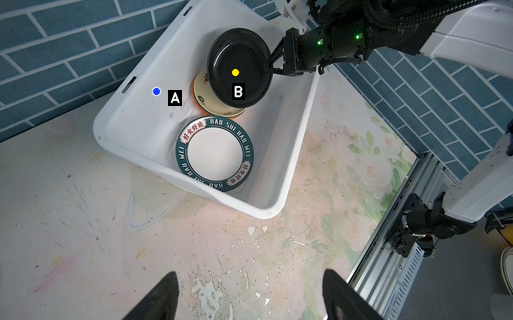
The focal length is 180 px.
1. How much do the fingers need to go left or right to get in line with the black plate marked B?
I'd say 2.6 centimetres to the left.
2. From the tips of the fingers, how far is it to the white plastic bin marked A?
The white plastic bin marked A is 36.5 centimetres away.
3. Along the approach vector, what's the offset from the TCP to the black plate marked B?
Estimated 40.5 centimetres.
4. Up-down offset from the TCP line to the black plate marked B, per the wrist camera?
10.1 centimetres up in the tool frame.
